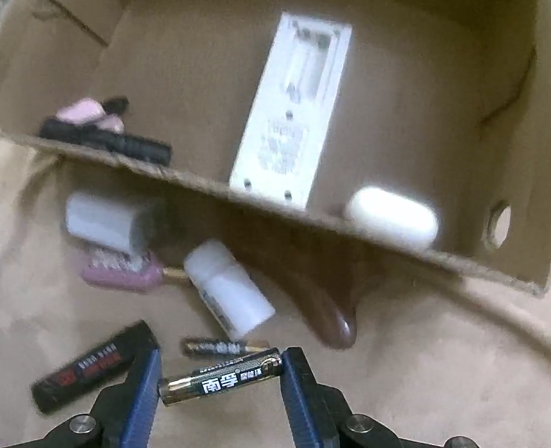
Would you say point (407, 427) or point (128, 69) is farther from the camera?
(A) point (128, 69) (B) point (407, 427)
(A) point (128, 69)
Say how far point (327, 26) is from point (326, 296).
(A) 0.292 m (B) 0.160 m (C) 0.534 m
(B) 0.160 m
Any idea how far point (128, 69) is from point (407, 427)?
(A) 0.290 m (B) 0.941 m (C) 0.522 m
(A) 0.290 m
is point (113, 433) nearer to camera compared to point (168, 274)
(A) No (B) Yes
(B) Yes
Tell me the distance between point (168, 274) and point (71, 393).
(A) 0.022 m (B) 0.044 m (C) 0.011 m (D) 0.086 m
(D) 0.086 m
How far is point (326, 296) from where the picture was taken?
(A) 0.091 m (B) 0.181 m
(B) 0.181 m
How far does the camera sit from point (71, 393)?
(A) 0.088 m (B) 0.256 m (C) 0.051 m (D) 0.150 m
(D) 0.150 m
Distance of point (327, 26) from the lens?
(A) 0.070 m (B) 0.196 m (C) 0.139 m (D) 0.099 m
(B) 0.196 m
